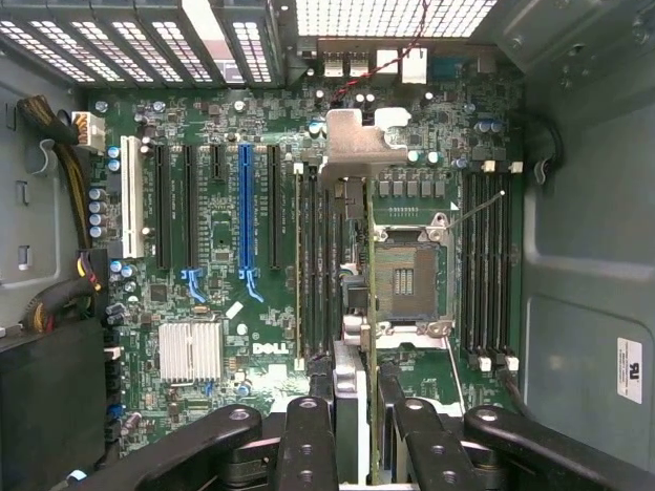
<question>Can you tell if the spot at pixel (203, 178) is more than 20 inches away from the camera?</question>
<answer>no</answer>
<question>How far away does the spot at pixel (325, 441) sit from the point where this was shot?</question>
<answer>3.5 inches</answer>
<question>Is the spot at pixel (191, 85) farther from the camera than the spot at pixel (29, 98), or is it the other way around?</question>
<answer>the spot at pixel (191, 85)</answer>
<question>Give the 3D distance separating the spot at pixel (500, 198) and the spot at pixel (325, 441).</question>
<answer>10.5 inches</answer>
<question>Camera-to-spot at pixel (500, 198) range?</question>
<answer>12.1 inches</answer>
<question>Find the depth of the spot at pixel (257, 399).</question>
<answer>12.1 inches</answer>
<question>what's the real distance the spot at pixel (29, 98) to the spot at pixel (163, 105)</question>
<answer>3.3 inches</answer>
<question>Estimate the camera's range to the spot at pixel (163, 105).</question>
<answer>11.8 inches</answer>
